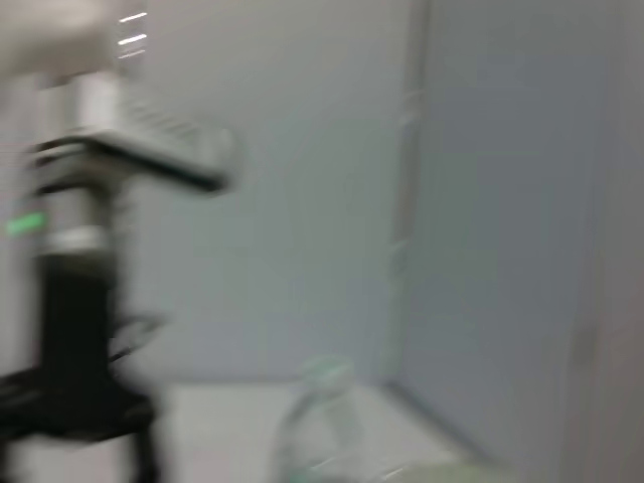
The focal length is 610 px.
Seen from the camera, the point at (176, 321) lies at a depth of 94 centimetres.
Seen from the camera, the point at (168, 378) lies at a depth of 96 centimetres.
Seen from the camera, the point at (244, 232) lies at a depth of 94 centimetres.
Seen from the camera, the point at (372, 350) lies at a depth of 102 centimetres.
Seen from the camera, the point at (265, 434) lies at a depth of 81 centimetres.
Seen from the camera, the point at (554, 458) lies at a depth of 71 centimetres.
